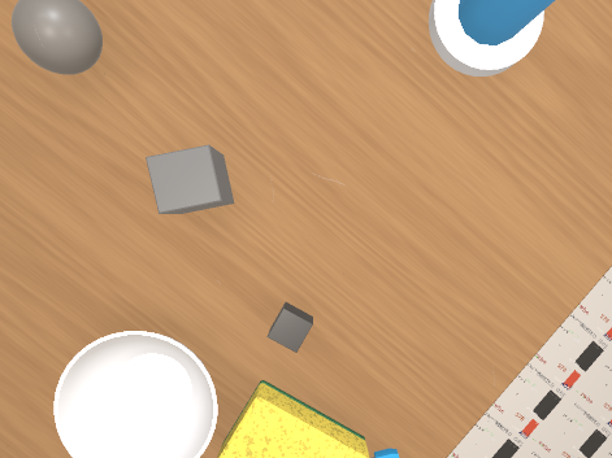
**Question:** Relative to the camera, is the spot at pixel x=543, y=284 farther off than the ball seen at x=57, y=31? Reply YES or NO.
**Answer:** YES

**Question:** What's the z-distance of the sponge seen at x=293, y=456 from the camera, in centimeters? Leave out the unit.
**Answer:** 33.3

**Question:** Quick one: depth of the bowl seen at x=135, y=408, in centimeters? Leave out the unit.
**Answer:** 36.8

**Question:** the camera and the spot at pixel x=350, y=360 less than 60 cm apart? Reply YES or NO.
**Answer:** YES

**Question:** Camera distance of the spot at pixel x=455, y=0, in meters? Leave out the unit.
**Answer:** 0.340

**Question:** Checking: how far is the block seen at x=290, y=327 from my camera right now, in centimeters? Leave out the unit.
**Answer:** 34.1

